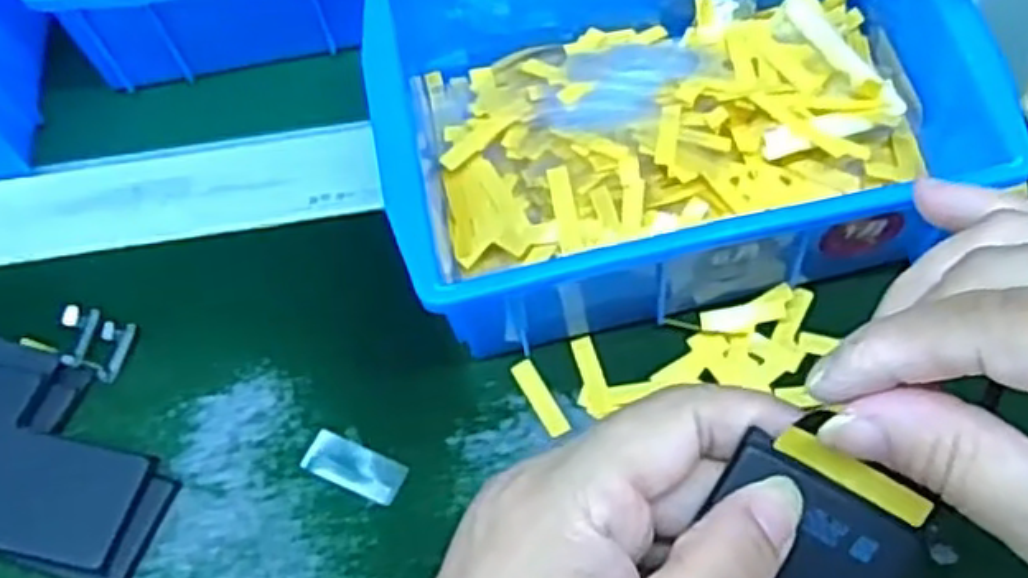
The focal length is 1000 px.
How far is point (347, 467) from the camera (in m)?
0.32
